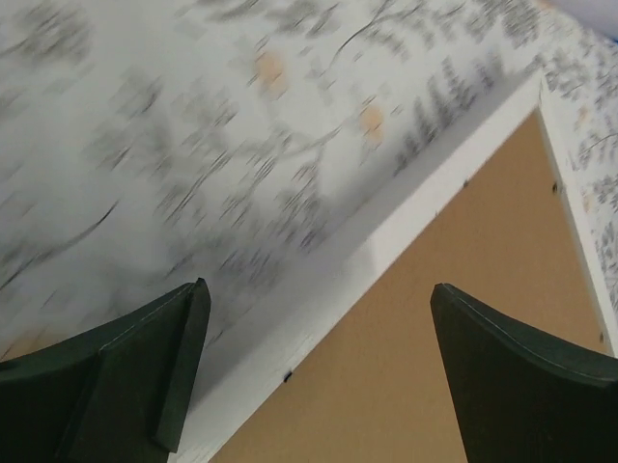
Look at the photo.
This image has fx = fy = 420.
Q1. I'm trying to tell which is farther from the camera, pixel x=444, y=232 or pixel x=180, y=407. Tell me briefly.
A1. Pixel x=444, y=232, I'd say.

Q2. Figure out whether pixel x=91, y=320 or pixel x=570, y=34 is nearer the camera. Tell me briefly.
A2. Pixel x=91, y=320 is the nearer one.

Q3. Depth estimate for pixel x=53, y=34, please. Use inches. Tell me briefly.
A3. I'd say 4.9 in.

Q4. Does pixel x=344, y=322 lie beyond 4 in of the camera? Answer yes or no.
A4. yes

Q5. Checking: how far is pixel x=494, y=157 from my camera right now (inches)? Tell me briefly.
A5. Looks like 9.4 in.

